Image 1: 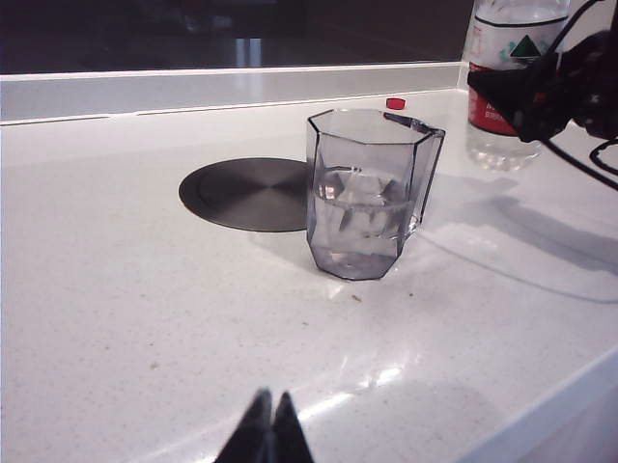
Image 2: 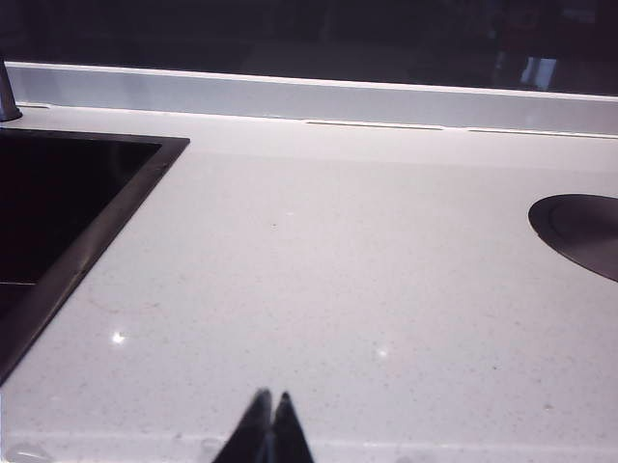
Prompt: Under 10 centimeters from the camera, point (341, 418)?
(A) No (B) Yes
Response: (A)

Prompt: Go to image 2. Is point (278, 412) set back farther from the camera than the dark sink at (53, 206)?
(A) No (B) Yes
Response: (A)

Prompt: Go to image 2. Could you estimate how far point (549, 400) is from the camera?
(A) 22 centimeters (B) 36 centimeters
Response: (A)

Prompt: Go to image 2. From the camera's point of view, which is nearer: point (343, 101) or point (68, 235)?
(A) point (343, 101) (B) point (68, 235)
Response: (B)

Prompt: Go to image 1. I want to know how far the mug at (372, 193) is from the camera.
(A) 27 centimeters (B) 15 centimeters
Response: (A)

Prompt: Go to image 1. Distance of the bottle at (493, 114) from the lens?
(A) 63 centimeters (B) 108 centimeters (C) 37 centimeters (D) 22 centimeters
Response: (C)

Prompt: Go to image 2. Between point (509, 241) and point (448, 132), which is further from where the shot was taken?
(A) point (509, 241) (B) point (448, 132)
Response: (B)

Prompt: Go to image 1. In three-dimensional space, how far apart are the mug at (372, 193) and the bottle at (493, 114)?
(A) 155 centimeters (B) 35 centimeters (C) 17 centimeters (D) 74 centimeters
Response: (C)

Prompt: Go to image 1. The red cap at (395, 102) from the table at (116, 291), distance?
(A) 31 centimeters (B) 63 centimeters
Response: (B)

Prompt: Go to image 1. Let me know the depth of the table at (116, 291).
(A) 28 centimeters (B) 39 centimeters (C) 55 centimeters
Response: (A)

